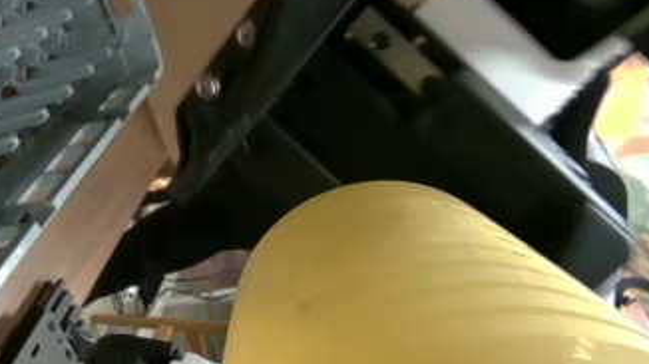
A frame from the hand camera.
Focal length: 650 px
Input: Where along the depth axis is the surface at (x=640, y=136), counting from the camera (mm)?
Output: 2540 mm
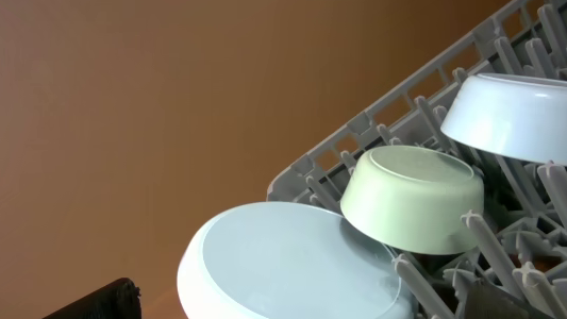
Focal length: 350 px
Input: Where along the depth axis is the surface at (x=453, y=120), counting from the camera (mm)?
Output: 270 mm
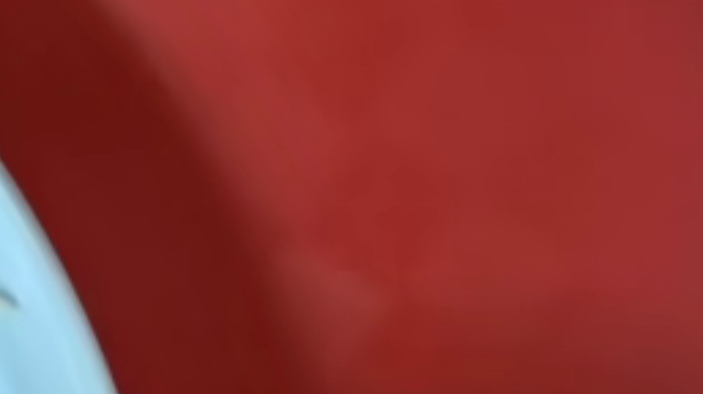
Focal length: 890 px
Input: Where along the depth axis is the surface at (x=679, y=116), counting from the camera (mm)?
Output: 94 mm
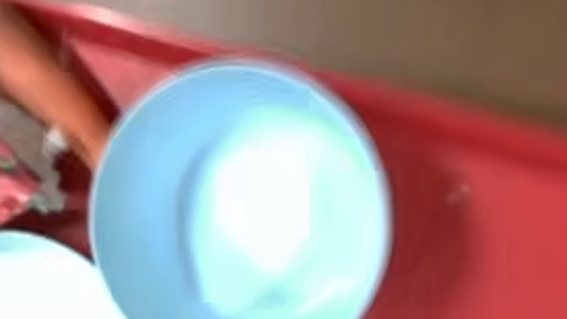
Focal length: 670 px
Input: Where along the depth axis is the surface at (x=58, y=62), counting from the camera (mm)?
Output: 309 mm
